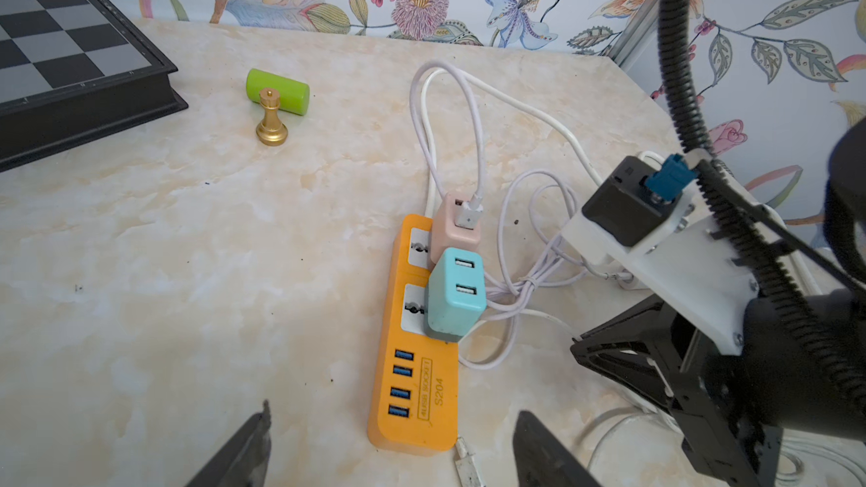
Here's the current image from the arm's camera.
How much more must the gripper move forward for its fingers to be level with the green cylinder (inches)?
Approximately 11.8 inches.
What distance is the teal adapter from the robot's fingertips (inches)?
Looks like 3.8 inches.
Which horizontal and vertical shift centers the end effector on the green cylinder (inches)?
3.9 inches to the left and 2.6 inches up should do it.
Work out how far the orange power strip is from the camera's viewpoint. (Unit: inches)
It's roughly 7.5 inches from the lens.
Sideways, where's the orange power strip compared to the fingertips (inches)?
0.4 inches to the right.
